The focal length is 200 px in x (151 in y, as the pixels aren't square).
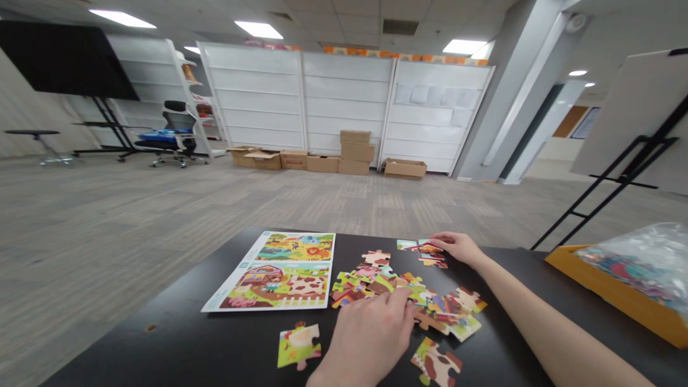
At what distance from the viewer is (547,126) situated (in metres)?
2.366

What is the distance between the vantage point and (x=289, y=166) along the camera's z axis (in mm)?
3038

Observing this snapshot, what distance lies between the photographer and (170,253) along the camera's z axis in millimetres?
1250

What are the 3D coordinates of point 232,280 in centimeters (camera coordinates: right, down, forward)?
(-19.8, 20.4, 36.1)

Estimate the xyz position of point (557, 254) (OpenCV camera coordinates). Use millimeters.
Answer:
(497, 186, 386)

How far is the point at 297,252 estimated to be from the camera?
0.438 metres

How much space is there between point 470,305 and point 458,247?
142 millimetres

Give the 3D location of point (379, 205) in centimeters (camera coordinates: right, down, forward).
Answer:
(35.8, 15.2, 191.6)

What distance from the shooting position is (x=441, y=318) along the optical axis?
262 millimetres

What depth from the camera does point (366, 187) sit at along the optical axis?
2.374 m

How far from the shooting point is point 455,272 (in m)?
0.386

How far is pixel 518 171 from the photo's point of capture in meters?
2.756

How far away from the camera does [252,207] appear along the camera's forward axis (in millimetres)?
1829
